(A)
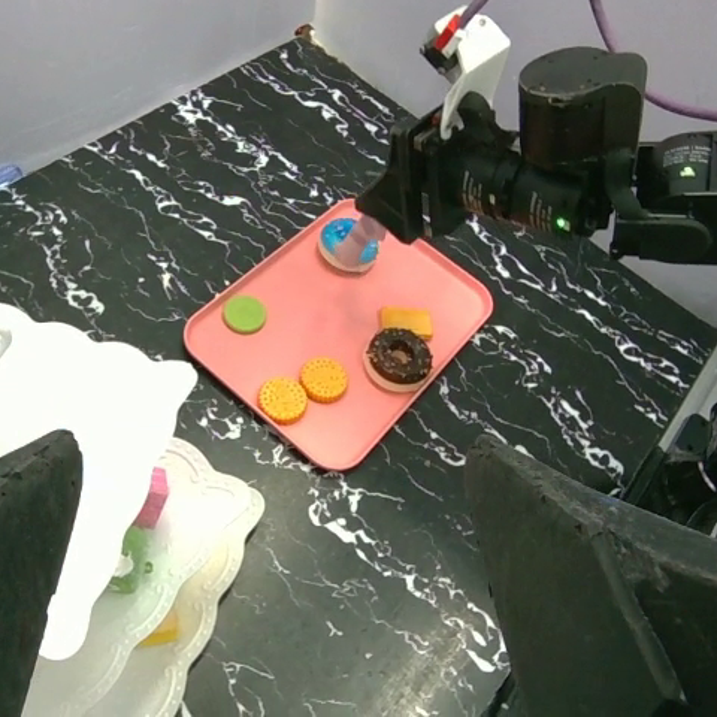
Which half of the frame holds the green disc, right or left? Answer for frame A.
Left

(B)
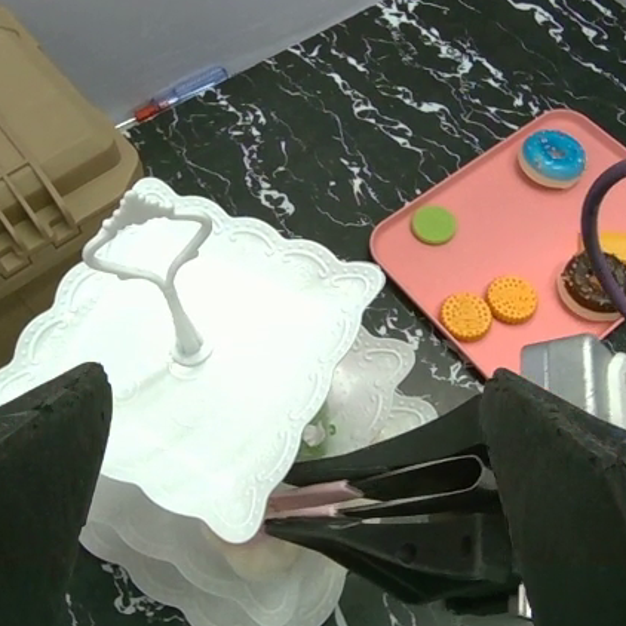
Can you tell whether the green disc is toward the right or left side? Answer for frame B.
Right

